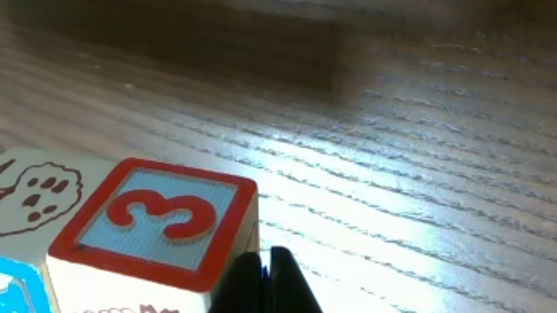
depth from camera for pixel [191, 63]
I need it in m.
It's 0.155 m away.
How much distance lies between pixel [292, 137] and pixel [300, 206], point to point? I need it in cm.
Best guess: 2.2 cm.
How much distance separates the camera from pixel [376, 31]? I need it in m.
Depth: 0.134 m.
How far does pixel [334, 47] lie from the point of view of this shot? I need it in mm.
139 mm from the camera.
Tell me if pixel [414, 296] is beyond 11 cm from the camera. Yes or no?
Yes
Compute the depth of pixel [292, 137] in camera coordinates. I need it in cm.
I'd estimate 15.2 cm.
